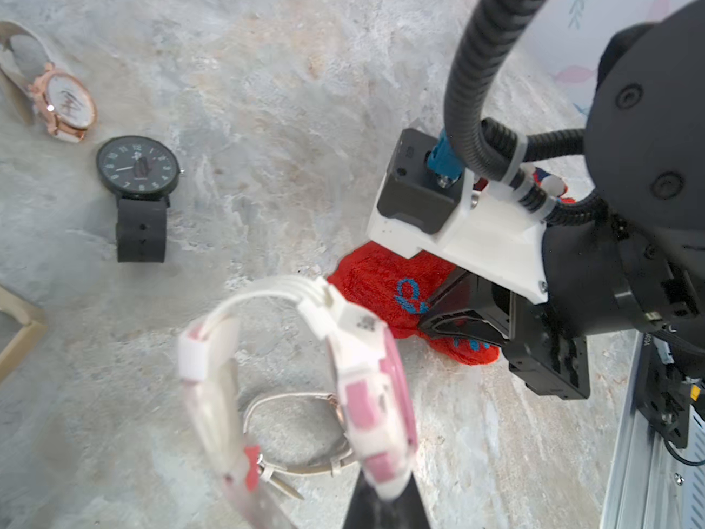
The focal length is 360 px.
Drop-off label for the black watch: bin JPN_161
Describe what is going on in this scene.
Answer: Several watches are spread over a grey and beige surface, and a white and pink one is held up close to the camera. On the right, a black and white robot arm with thick black cable tubing reaches over a red cloth-like item with blue markings.
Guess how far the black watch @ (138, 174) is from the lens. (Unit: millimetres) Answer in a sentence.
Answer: The range from the camera to the black watch @ (138, 174) is 219 mm.
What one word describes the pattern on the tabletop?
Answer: Marbled
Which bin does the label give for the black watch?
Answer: The label gives bin JPN_161 for the black watch.
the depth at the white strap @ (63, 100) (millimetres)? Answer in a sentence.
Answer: The white strap @ (63, 100) lies at roughly 212 mm from the camera.
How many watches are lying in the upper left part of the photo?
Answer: There are two watches in the upper left.
